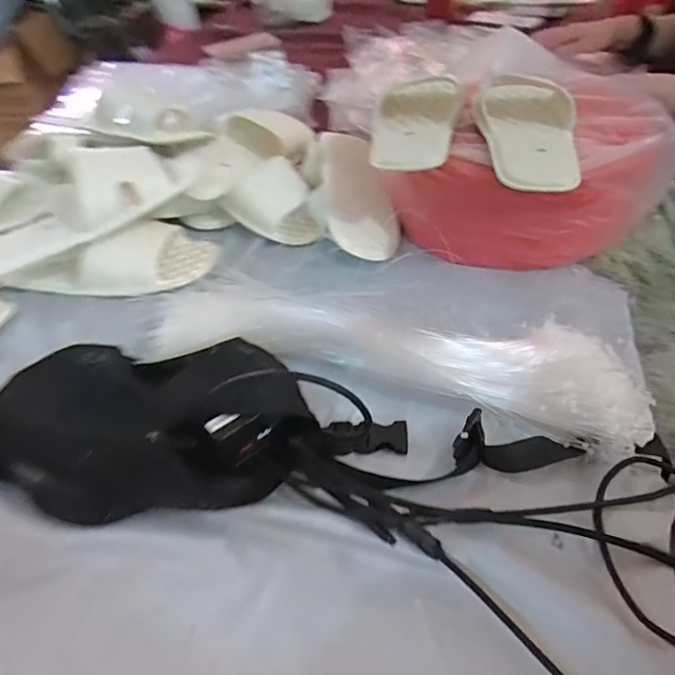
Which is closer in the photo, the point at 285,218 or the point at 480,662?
the point at 480,662

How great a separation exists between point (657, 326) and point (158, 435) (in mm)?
617

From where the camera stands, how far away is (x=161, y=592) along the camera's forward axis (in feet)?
1.164

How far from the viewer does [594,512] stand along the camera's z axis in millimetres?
364

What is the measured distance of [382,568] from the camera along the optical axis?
354 millimetres

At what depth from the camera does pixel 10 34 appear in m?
2.043

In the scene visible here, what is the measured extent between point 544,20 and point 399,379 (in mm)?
1366

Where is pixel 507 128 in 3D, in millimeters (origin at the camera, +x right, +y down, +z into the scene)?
(181, -224, 557)

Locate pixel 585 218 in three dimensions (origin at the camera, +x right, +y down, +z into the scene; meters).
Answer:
(0.264, -0.127, 0.556)

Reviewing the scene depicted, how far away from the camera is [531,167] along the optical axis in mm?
497

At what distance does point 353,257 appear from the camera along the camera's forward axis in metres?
0.595

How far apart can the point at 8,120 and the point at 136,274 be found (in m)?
2.200

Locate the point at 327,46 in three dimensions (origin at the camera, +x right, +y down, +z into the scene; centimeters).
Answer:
(-2.3, -66.4, 119.1)

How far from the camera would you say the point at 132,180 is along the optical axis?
565 mm

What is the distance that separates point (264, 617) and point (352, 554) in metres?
0.070

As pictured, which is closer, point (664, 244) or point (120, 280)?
point (120, 280)

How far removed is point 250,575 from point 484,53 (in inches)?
34.53

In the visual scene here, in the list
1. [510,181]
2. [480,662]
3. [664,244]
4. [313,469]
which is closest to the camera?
[480,662]

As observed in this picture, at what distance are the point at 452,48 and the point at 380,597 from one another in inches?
39.69

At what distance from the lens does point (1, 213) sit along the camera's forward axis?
0.720m

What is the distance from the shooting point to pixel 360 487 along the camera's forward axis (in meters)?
0.383

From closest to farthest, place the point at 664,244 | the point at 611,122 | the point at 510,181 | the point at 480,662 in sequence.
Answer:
the point at 480,662, the point at 510,181, the point at 611,122, the point at 664,244

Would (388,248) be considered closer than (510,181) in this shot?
No
